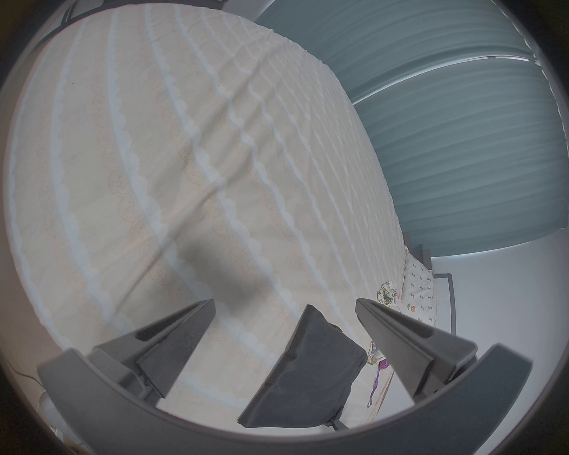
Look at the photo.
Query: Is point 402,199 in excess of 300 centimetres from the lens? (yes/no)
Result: no
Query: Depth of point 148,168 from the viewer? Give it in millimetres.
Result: 114 millimetres
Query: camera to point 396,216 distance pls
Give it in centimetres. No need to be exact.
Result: 108 centimetres
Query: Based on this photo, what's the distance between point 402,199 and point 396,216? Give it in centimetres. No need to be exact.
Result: 37 centimetres
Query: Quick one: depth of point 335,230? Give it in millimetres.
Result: 328 millimetres
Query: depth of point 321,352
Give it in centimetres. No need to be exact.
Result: 21 centimetres
